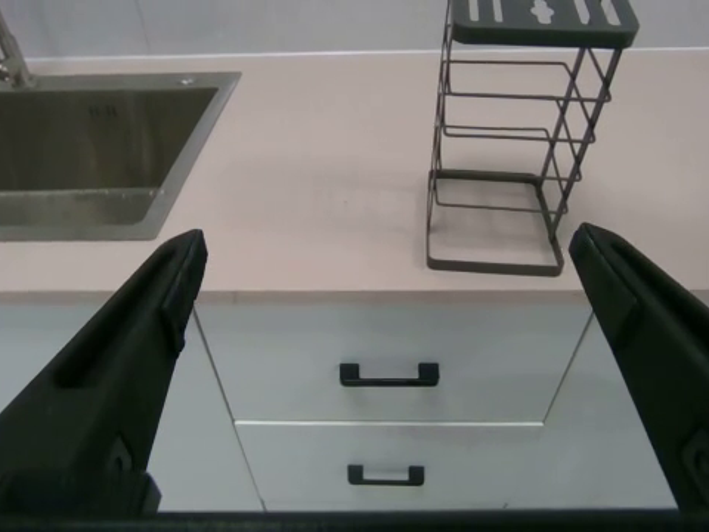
- depth of the faucet at pixel (x=0, y=43): 30in
- the spot at (x=43, y=219) z-depth: 32in
- distance from the spot at (x=214, y=28) to the faucet at pixel (x=0, y=43): 13in
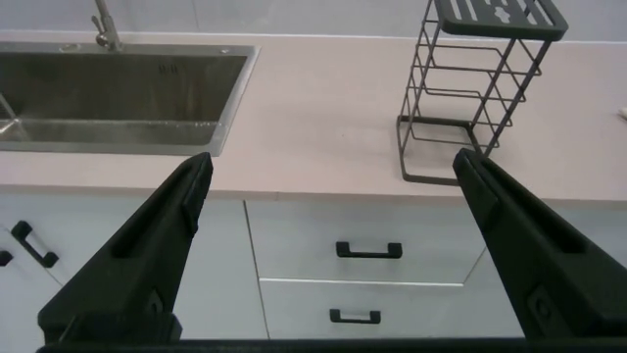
- depth of the white cabinet drawers at pixel (x=367, y=249): 20in
- the spot at (x=197, y=276) z-depth: 23in
- distance from the spot at (x=602, y=58) to the white cabinet drawers at pixel (x=367, y=249): 32in
